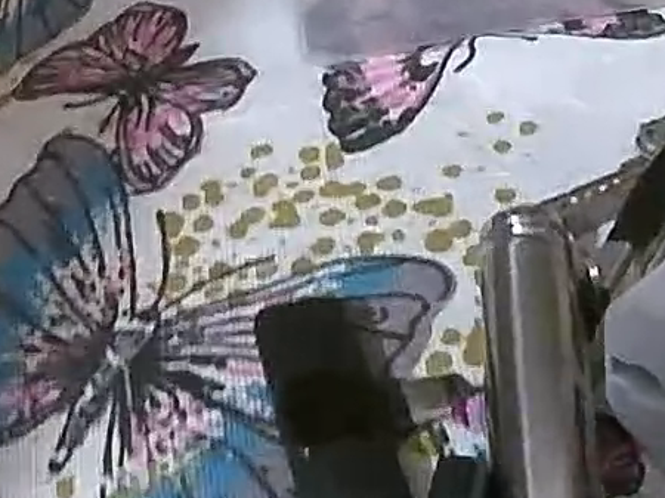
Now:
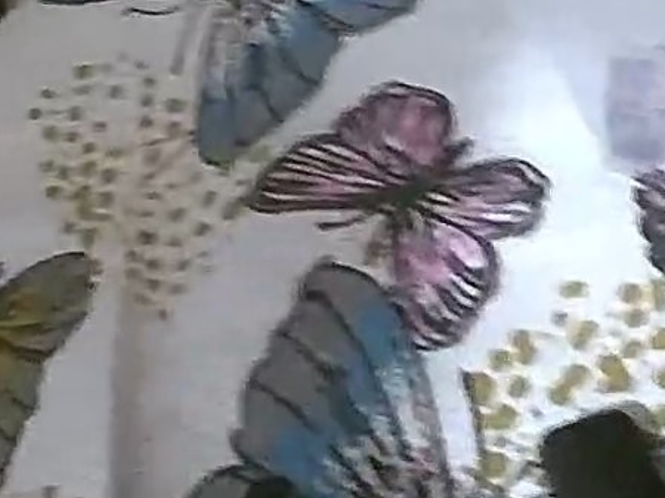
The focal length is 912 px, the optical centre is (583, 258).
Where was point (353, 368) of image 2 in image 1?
[73, 208]
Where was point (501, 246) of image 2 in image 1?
[207, 118]
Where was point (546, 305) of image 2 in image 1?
[237, 162]
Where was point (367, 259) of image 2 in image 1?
[98, 130]
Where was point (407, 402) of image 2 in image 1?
[110, 233]
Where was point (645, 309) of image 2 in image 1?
[319, 166]
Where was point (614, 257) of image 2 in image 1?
[300, 127]
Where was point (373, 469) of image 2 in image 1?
[75, 285]
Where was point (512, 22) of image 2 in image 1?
out of view
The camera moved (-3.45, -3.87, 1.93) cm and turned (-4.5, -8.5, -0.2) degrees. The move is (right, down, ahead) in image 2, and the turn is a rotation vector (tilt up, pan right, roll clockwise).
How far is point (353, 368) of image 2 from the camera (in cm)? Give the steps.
In image 1: (73, 208)
Lens distortion: too large to triangulate
Depth by eye ~ 14.0 cm
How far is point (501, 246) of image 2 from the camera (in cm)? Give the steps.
In image 1: (207, 118)
Lens distortion: too large to triangulate
Depth by eye ~ 15.4 cm
